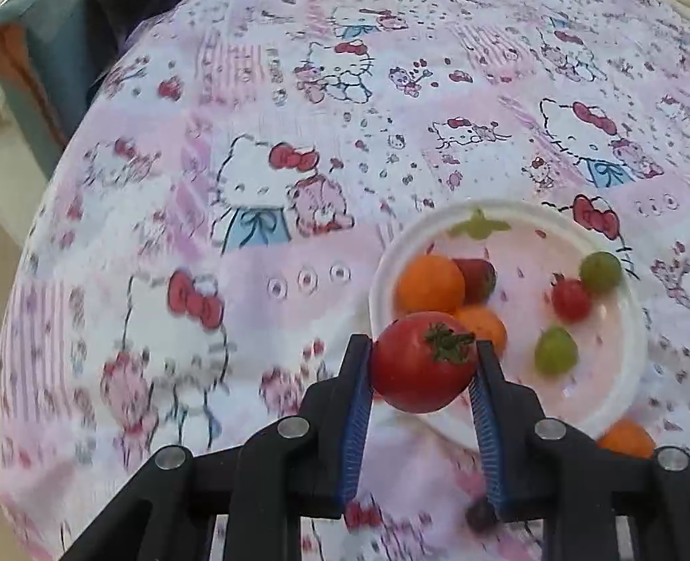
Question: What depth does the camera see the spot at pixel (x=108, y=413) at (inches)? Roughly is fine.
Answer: about 9 in

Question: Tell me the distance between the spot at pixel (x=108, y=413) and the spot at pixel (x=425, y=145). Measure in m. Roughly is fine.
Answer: about 0.34 m

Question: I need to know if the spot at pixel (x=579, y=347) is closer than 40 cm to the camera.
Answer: yep

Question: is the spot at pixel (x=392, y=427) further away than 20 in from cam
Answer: nope

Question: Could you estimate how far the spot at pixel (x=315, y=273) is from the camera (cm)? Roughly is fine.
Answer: about 29 cm

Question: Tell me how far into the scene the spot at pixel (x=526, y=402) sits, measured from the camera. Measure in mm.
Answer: about 86 mm

